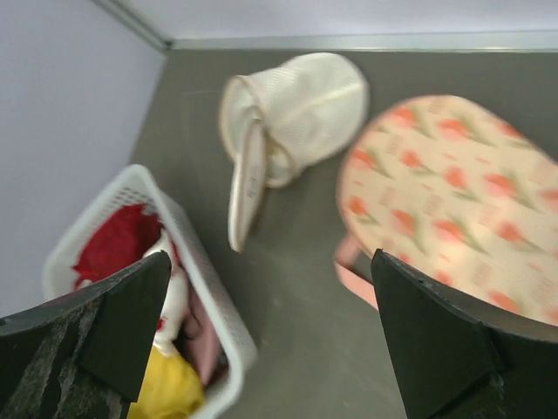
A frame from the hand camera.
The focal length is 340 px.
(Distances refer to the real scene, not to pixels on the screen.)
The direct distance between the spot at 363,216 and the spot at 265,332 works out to 201 mm.
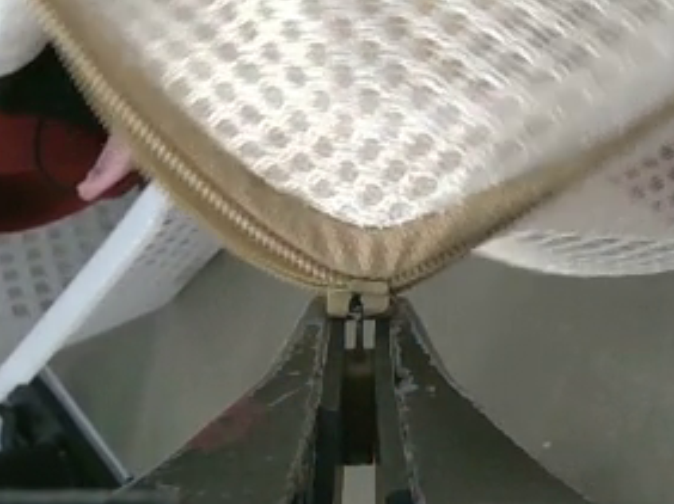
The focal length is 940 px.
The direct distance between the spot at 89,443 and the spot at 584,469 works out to 367 mm.
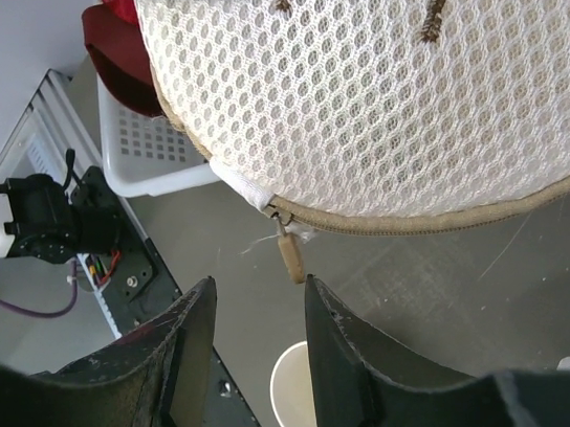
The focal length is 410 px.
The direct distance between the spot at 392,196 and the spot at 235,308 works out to 357 mm.
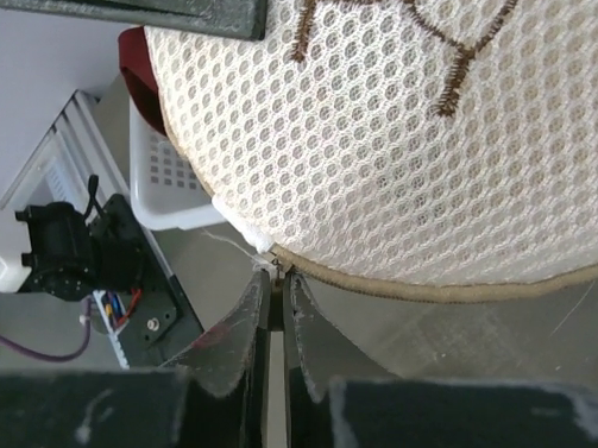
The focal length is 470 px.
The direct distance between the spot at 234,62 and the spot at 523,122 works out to 73 mm.
